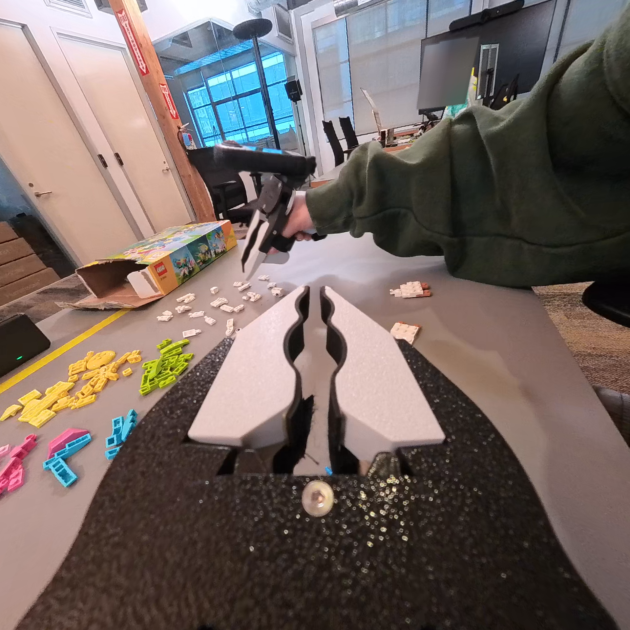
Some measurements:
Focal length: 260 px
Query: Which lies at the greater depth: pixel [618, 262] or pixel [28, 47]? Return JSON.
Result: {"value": "pixel [28, 47]"}
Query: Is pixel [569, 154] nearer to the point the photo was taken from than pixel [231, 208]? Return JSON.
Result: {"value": true}
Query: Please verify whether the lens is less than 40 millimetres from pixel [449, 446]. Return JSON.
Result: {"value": false}
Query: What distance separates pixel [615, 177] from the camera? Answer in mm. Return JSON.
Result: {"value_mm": 229}
